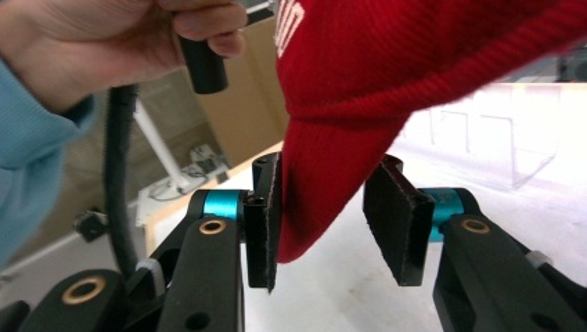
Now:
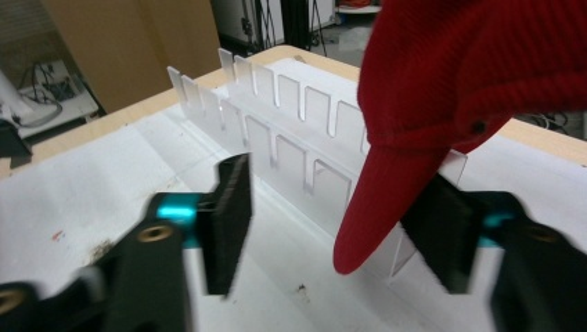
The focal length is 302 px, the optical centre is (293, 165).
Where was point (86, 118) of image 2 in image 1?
hidden
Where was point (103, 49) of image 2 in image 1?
[237, 128]
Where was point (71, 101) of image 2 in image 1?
[213, 172]
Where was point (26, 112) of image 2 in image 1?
[185, 184]
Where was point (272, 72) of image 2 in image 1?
hidden
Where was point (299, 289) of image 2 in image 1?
hidden
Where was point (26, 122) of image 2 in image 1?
[186, 191]
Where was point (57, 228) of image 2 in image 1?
hidden
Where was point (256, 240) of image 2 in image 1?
hidden
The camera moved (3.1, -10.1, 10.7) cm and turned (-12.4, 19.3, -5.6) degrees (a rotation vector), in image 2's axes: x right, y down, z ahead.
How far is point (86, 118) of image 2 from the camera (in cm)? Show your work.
Same point in image 1: hidden, so can't triangulate
Depth by eye ≈ 149.9 cm
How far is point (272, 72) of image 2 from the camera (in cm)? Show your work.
Same point in image 1: hidden, so can't triangulate
Depth by eye ≈ 29.4 cm
